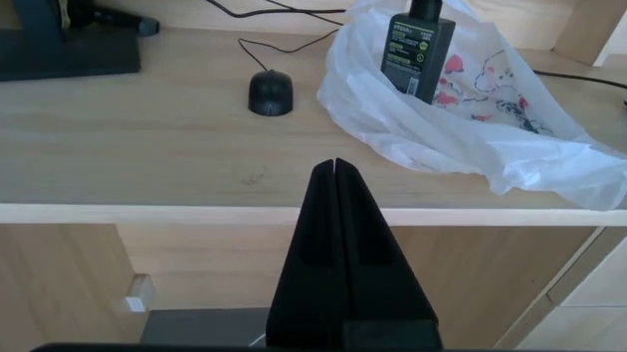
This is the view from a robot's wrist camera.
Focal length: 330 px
**Question:** Given point column 487, row 29 and point column 441, row 42, return the one farther from the camera.
**Answer:** Point column 487, row 29

**Question:** Quick one: depth of point column 80, row 123? In cm, please.
**Answer:** 29.6 centimeters

**Question:** What's the range from the camera to point column 397, row 32? In cm, please.
**Answer:** 34.4 centimeters

